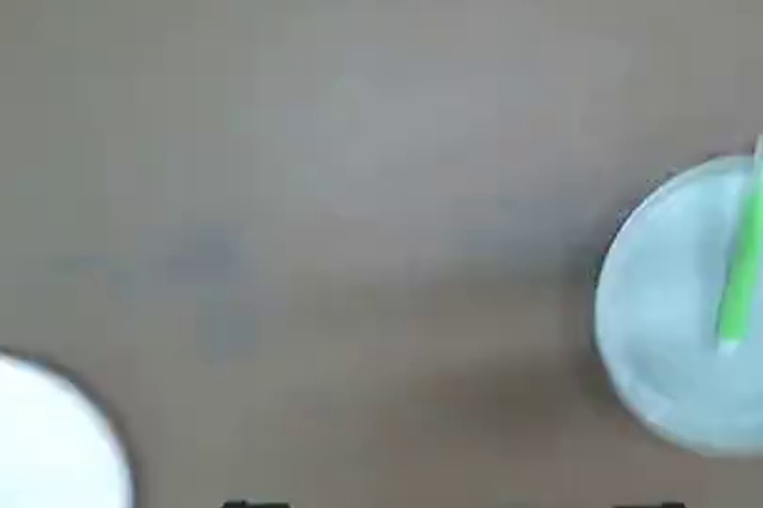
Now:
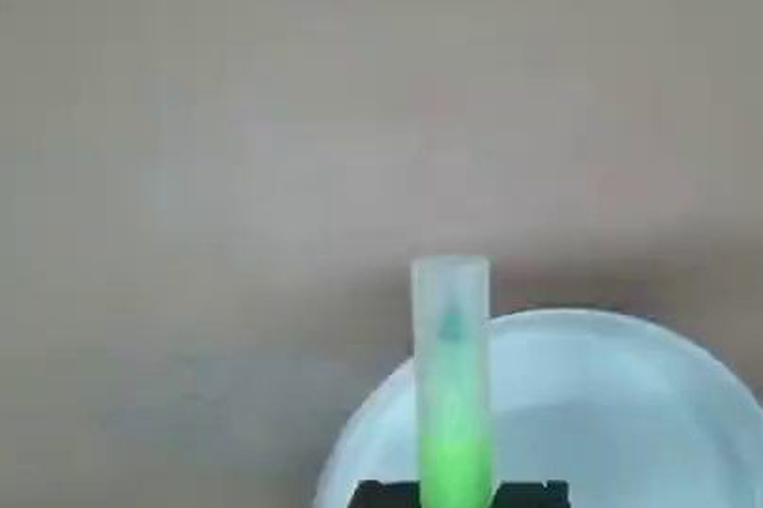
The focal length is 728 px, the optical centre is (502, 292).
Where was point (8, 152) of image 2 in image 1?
[397, 69]
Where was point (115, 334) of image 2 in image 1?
[461, 183]
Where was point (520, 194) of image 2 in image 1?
[712, 91]
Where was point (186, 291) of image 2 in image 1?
[506, 155]
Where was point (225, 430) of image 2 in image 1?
[529, 242]
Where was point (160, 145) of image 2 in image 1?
[490, 63]
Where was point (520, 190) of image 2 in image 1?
[712, 89]
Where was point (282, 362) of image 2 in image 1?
[564, 199]
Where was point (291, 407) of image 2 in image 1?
[569, 227]
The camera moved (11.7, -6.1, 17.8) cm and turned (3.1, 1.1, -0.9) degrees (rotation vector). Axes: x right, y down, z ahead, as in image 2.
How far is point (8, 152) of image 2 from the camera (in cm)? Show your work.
In image 1: (397, 69)
Lens distortion: small
Corrected for the turn = (397, 69) rotated by (-3.1, -1.1, 0.9) degrees = (388, 109)
Parallax in x = 388 - 8 = 380 px
Pixels from centre = 388 - 502 = -114 px
Depth = (focal length × move right - pixels from centre × move ahead) / parallax = (728 × 11.7 - (-114) × 17.8) / 380 = (8517.6 - (-2029.2)) / 380 = 10546.8 / 380 = 27.8 cm
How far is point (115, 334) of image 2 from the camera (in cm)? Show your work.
In image 1: (461, 183)
Lens distortion: small
Corrected for the turn = (461, 183) rotated by (-3.1, -1.1, 0.9) degrees = (449, 222)
Parallax in x = 449 - 115 = 334 px
Pixels from centre = 449 - 502 = -53 px
Depth = (focal length × move right - pixels from centre × move ahead) / parallax = (728 × 11.7 - (-53) × 17.8) / 334 = (8517.6 - (-943.4)) / 334 = 9461 / 334 = 28.3 cm
